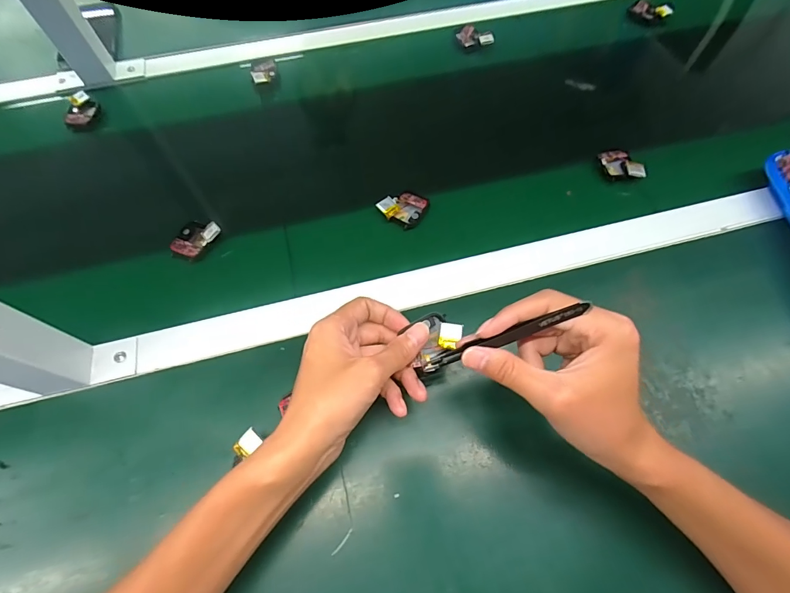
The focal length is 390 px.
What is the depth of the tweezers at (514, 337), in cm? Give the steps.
Edges: (423, 368), (591, 307)
Physical size across the view ≈ 11.9 cm
Size in pixels = √((591 − 423)² + (368 − 307)²) = 179 px
Distance = focal length × physical size / size in pixels = 390 × 11.9 / 179 = 25.9 cm
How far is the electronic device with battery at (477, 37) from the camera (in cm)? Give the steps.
Edges: (456, 39), (492, 33)
Physical size across the view ≈ 5.4 cm
Size in pixels = √((492 − 456)² + (39 − 33)²) = 36 px
Distance = focal length × physical size / size in pixels = 390 × 5.4 / 36 = 58.5 cm
